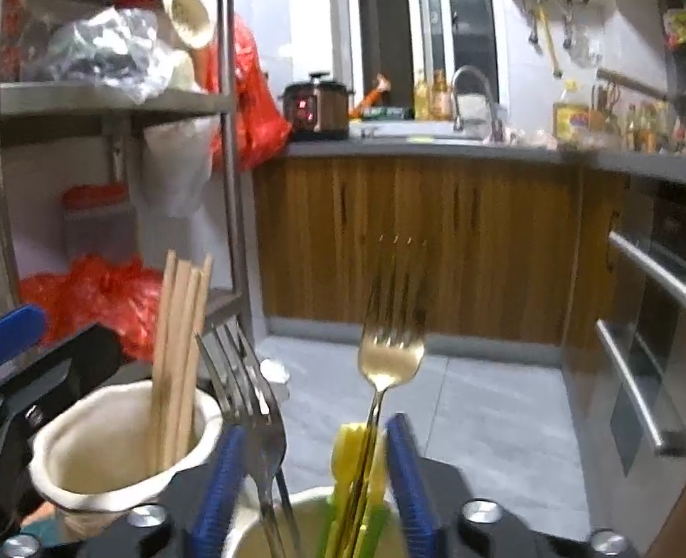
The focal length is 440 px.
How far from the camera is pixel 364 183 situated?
5.066ft

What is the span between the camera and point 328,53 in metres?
1.84

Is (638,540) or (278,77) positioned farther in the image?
(278,77)

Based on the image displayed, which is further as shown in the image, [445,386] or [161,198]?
[445,386]

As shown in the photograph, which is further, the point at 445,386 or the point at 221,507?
the point at 445,386

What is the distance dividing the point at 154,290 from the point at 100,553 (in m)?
0.72

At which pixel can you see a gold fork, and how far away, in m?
(391, 344), 0.178 m

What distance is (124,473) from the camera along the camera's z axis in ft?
0.57

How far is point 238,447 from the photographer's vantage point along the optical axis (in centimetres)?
10.5

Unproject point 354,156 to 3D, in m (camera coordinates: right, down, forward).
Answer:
(0.045, -0.439, 1.527)

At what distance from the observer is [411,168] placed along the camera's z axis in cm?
147.9

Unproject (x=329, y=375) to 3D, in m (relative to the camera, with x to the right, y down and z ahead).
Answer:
(-0.045, 0.340, 1.526)

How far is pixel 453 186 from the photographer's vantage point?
4.765 feet

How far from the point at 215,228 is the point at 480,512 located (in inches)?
57.77

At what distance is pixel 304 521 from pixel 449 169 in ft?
4.65

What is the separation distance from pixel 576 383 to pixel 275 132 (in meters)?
1.26

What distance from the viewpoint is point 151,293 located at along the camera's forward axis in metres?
0.71

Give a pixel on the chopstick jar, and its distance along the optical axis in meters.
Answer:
[116,452], 0.172 meters

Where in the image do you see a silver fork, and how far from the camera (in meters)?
(251, 415), 0.158 meters

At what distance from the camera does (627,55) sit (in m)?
1.34
